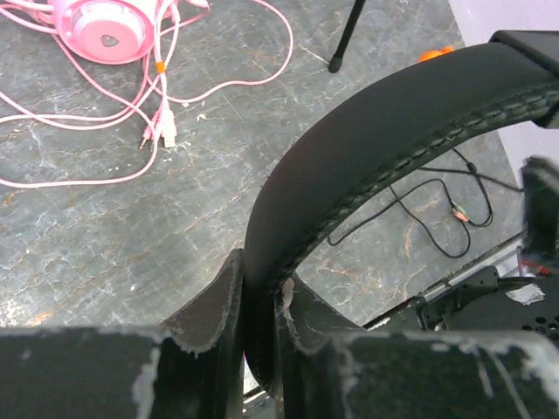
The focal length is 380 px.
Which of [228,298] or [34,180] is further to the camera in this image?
[34,180]

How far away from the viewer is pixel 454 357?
3.5 cm

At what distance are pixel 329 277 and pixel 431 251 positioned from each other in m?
0.202

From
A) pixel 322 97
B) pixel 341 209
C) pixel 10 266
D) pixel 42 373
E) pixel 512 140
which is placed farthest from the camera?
pixel 512 140

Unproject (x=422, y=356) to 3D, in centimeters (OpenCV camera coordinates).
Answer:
(1.3, 1.3, 3.4)

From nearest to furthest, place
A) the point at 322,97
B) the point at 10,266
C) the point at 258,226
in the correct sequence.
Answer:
the point at 258,226 → the point at 10,266 → the point at 322,97

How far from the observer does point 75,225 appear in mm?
381

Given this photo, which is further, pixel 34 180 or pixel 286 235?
pixel 34 180

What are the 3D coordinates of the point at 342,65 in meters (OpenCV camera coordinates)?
(0.098, -0.226, 0.595)

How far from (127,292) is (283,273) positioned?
1.147 ft

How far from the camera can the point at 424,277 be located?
594 millimetres

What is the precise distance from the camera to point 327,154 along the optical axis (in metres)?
0.089

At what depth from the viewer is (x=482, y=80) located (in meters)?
0.079

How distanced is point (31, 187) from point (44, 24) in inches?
7.19

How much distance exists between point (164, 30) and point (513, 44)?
1.519 feet

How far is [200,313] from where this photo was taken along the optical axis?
3.25 inches

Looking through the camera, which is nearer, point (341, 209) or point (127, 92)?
point (341, 209)

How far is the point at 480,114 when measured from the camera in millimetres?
76

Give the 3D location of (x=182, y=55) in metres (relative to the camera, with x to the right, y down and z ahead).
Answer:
(-0.123, -0.195, 0.471)

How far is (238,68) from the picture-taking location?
1.656 ft

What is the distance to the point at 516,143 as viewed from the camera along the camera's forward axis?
75.8 cm

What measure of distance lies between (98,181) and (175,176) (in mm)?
85
